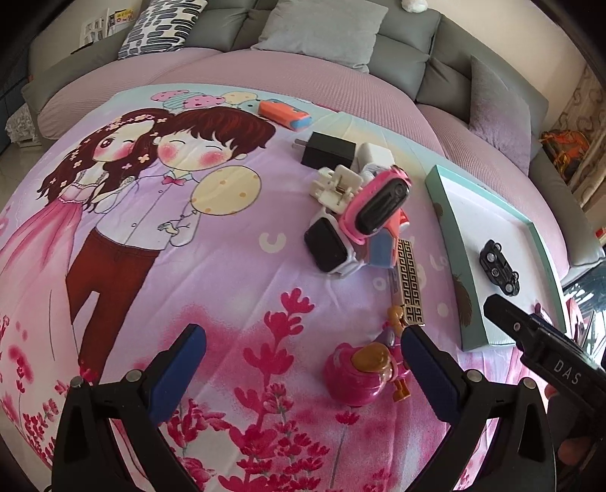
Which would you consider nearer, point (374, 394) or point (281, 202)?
point (374, 394)

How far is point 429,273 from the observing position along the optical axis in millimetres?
201

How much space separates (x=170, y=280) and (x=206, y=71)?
52.0 centimetres

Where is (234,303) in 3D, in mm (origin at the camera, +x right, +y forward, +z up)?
(-45, 149, -29)

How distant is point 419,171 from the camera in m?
0.285

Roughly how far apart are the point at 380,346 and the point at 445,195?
0.198 metres

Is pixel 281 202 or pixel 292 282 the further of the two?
pixel 281 202

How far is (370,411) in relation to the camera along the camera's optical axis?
0.128 meters

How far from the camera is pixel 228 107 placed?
0.877 ft

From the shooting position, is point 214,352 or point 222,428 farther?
point 214,352

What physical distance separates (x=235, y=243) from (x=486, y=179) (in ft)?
1.949

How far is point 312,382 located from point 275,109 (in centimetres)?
30.9

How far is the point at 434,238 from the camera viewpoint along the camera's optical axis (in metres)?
0.225

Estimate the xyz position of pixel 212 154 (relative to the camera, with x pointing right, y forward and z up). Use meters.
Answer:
(-0.093, 0.214, 0.111)

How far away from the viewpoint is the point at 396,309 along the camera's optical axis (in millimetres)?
159

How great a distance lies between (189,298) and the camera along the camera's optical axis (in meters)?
0.143

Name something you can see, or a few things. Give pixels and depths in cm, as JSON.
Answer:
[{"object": "pink watch", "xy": [379, 201], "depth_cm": 13.1}, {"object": "orange-blue toy", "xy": [284, 114], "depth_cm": 25.8}]

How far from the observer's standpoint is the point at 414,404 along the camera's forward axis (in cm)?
13.4
